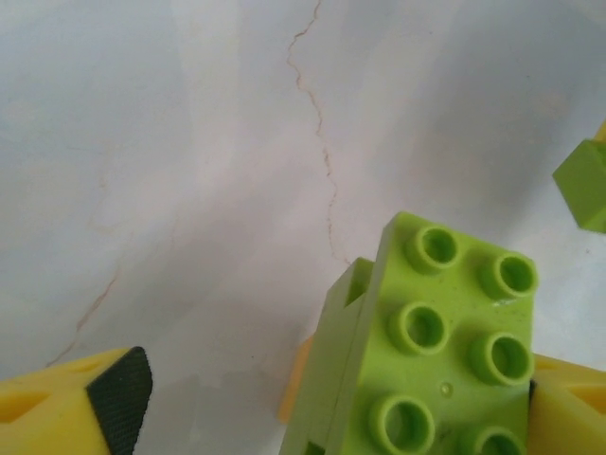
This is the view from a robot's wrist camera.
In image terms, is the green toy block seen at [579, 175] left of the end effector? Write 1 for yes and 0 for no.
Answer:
0
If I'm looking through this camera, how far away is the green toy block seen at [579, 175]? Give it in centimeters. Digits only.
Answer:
13.9
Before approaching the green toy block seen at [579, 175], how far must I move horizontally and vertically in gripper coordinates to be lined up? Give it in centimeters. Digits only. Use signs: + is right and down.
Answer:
(10.2, -2.9)
